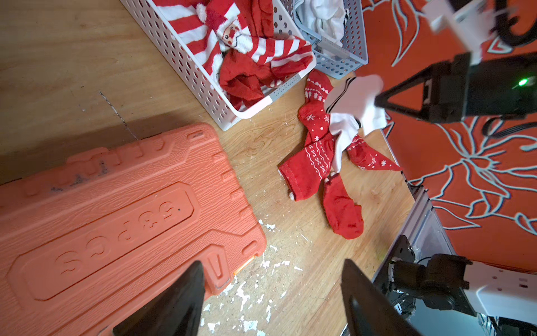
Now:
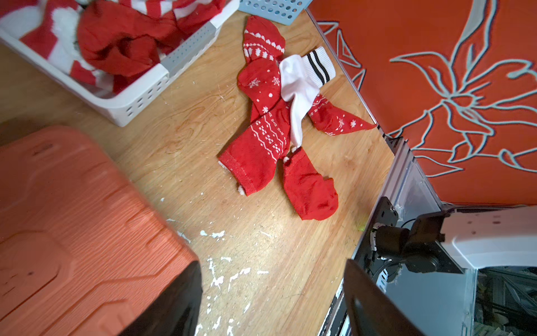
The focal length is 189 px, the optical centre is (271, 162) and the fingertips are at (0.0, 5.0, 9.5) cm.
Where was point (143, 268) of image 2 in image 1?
[235, 228]
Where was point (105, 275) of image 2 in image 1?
[214, 225]
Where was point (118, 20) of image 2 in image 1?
[244, 64]
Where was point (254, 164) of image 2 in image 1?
[303, 177]
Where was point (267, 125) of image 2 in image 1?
[317, 150]
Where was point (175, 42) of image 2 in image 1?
[269, 82]
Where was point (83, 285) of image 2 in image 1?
[202, 227]
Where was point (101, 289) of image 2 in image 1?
[211, 234]
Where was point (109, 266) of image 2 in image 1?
[217, 219]
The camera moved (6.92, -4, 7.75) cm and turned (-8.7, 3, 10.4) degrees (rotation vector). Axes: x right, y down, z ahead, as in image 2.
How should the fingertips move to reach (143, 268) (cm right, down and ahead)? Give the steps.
Match in image 1: (235, 228)
Lens distortion: small
Without the rotation = (235, 228) rotated by (8.7, -3, -10.4) degrees = (236, 204)
Parallax in x = 236 - 143 = 93 px
Pixels from centre = 236 - 271 = -35 px
Depth = (focal length × move right - pixels from centre × move ahead) / parallax = (189 × 6.92 - (-35) × 7.75) / 93 = (1307.88 - (-271.25)) / 93 = 1579.13 / 93 = 17.0 cm
Right of the camera ≈ -11.6 cm
Down from the camera ≈ 9.0 cm
Offset = (right, down, depth) - fingertips = (-11.6, 9.0, 17.0) - (0.0, 5.0, 9.5) = (-11.6, 4.0, 7.5) cm
Would the fingertips close on that exact spot? no
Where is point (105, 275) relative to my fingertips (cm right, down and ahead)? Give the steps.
Match in image 1: (214, 225)
Lens distortion: small
Without the rotation = (214, 225) rotated by (8.7, -3, -10.4) degrees = (215, 205)
Parallax in x = 215 - 105 = 110 px
Pixels from centre = 215 - 271 = -56 px
Depth = (focal length × move right - pixels from centre × move ahead) / parallax = (189 × 6.92 - (-56) × 7.75) / 110 = (1307.88 - (-434)) / 110 = 1741.88 / 110 = 15.8 cm
Right of the camera ≈ -14.0 cm
Down from the camera ≈ 8.9 cm
Offset = (right, down, depth) - fingertips = (-14.0, 8.9, 15.8) - (0.0, 5.0, 9.5) = (-14.0, 3.9, 6.3) cm
Would the fingertips close on that exact spot? no
